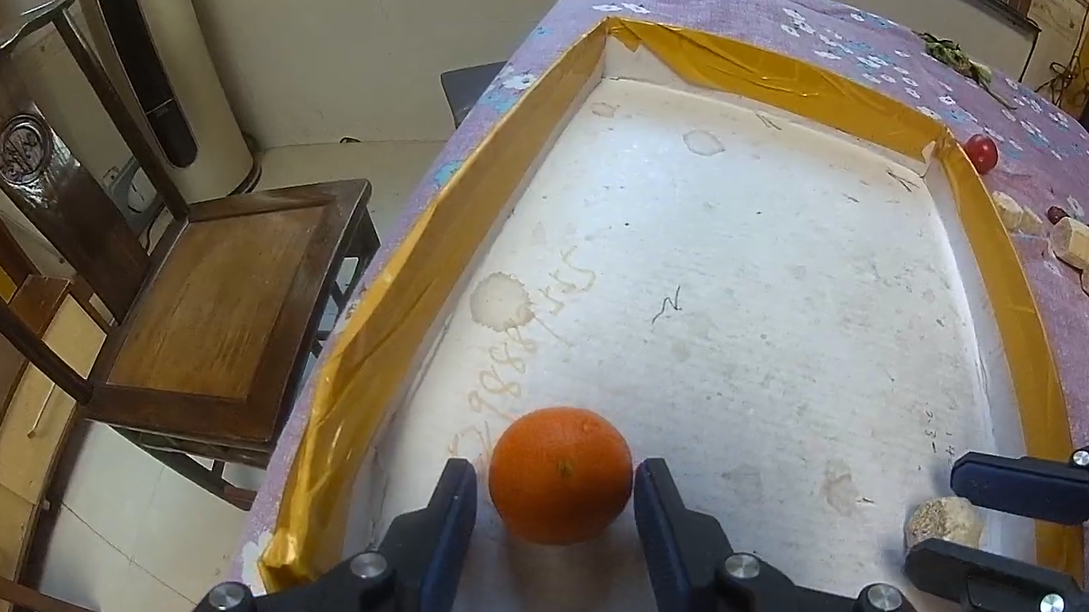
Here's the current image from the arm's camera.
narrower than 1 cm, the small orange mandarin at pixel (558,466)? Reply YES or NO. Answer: NO
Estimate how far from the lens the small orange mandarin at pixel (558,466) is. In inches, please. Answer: 4.1
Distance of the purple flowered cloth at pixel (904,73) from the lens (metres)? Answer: 0.354
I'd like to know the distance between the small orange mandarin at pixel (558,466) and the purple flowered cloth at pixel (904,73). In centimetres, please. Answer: 53.8
